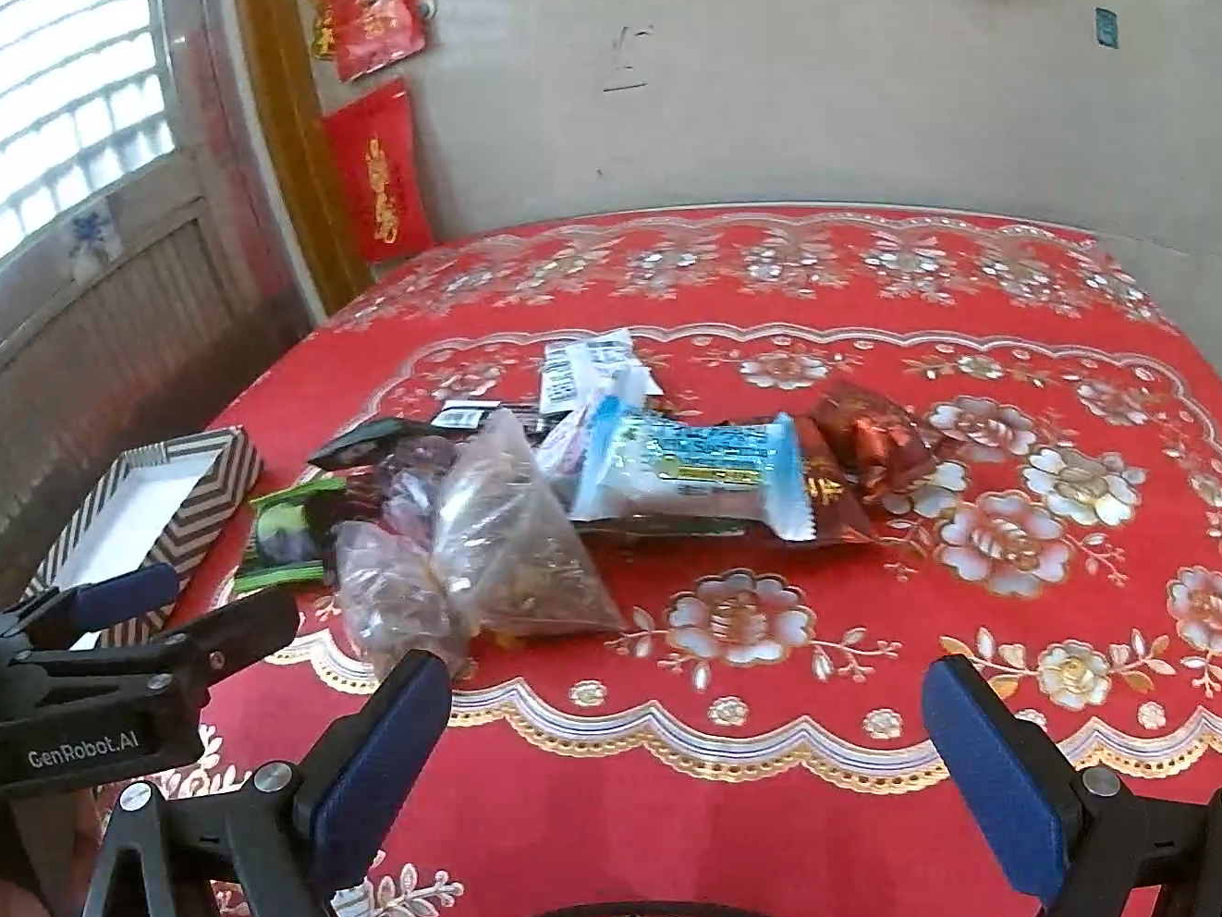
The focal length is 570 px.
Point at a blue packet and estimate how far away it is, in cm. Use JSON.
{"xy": [648, 462], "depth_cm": 19.1}
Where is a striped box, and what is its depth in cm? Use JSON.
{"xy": [196, 524], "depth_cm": 25.2}
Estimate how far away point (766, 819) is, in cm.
14.7
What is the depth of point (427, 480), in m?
0.216
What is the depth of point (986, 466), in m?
0.238
